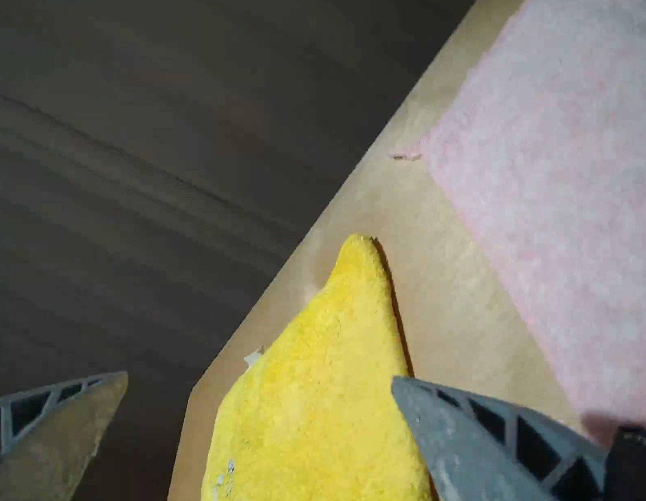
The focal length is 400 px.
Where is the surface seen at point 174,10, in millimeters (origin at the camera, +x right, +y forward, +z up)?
(-317, 814, 538)

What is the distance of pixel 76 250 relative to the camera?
1189 mm

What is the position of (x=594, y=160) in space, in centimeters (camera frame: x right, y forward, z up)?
(13.6, 19.6, 4.5)

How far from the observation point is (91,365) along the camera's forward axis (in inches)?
61.39

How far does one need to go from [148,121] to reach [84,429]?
1032 millimetres

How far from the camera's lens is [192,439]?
1.941ft

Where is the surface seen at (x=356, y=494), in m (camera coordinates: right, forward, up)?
(0.024, 0.232, -0.148)

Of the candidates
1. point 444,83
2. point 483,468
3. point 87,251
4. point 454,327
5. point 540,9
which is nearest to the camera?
point 483,468

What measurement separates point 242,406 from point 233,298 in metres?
0.921

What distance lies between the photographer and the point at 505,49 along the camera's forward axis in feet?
0.985

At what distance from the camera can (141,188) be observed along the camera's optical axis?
107.1 centimetres

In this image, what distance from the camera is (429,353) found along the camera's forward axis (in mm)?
248

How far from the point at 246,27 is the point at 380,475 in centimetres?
91.1

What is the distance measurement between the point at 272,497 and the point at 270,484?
0.048 feet

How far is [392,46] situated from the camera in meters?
0.897

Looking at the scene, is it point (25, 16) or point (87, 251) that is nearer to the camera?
point (25, 16)

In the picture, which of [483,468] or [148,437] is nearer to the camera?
[483,468]

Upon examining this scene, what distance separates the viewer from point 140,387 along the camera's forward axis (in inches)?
65.15

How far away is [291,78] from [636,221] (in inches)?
34.66

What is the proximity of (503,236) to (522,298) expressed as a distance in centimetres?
4.2

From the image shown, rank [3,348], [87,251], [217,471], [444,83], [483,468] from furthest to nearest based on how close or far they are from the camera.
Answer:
[3,348]
[87,251]
[217,471]
[444,83]
[483,468]

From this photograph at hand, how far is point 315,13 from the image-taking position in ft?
2.771

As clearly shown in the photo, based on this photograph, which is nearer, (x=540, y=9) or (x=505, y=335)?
(x=505, y=335)
